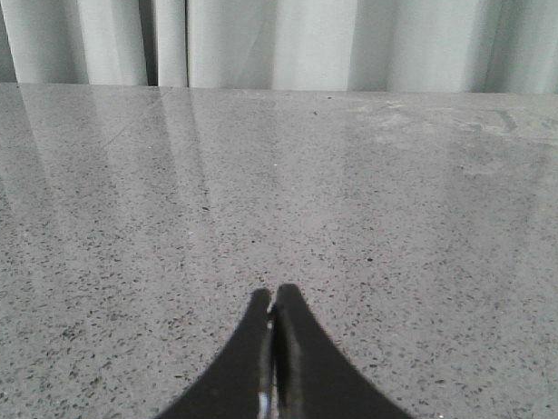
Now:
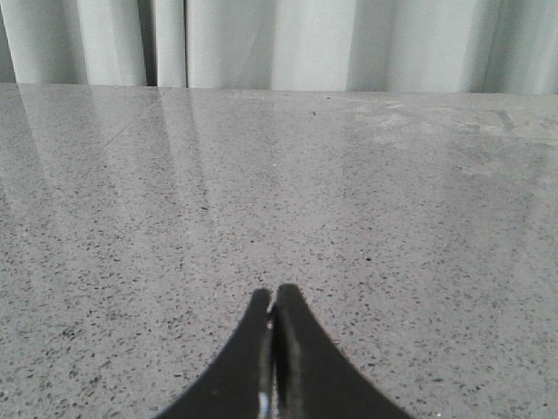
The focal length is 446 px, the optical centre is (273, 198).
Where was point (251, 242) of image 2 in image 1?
[252, 242]
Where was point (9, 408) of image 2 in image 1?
[9, 409]
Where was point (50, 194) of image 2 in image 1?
[50, 193]
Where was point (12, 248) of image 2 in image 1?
[12, 248]
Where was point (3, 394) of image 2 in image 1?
[3, 395]
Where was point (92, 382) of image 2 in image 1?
[92, 383]
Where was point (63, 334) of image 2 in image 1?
[64, 334]
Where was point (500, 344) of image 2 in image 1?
[502, 345]
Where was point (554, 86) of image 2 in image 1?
[556, 87]
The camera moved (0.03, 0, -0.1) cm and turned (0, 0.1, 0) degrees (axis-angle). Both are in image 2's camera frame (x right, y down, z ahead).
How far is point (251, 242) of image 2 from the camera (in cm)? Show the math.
Same point in image 1: (252, 242)
Lens distortion: small
Corrected for the turn = (252, 242) rotated by (0, -0.1, 0) degrees = (251, 242)
Shift in x = 251 − 251 = 0 px, too small to triangulate
Depth ≈ 29.1 cm
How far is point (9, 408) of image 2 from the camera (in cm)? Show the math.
Same point in image 1: (9, 409)
Lens distortion: small
Corrected for the turn = (9, 409) rotated by (0, -0.1, 0) degrees = (8, 409)
Shift in x = 8 − 9 = -1 px, too small to triangulate
Depth ≈ 18.2 cm
